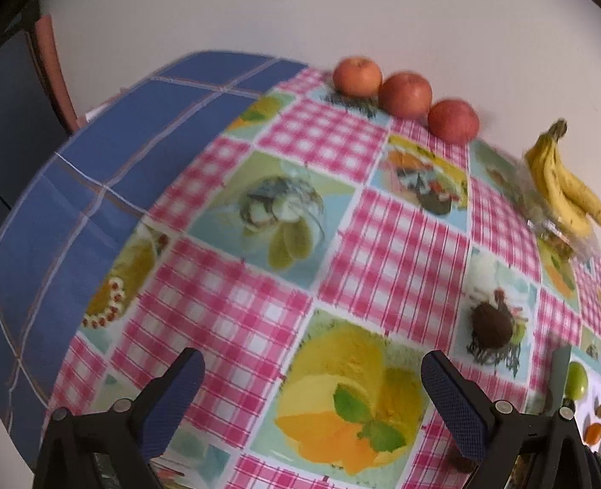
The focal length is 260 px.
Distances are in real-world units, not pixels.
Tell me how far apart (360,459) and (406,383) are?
6.7cm

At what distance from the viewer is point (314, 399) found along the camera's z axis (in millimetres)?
154

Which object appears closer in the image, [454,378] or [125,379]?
[454,378]

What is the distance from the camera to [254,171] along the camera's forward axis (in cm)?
24.5

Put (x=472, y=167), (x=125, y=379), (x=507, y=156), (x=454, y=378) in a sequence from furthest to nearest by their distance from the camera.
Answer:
(x=507, y=156) > (x=472, y=167) > (x=125, y=379) > (x=454, y=378)

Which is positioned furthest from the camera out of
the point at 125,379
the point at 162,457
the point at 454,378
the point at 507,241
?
the point at 507,241

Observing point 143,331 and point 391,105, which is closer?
point 143,331

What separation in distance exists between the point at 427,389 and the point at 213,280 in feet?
0.526

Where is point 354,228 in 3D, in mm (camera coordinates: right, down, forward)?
(47, -14, 222)

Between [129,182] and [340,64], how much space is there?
0.316 meters

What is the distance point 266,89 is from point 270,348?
34.2 cm

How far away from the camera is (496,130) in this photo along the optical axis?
0.323 meters

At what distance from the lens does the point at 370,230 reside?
8.79 inches

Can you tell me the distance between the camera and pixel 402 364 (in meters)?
0.170

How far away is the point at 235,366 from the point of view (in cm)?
16.0

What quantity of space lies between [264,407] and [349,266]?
0.124 metres

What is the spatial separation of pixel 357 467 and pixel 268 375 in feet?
0.310

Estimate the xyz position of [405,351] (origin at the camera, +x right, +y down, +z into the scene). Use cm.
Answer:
(8.0, 8.0, 17.5)

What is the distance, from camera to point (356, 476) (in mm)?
125

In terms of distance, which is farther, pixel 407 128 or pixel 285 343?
pixel 407 128

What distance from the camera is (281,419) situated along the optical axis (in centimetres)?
14.5

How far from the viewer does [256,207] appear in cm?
22.5

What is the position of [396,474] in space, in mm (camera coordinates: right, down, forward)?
(70, 166, 125)
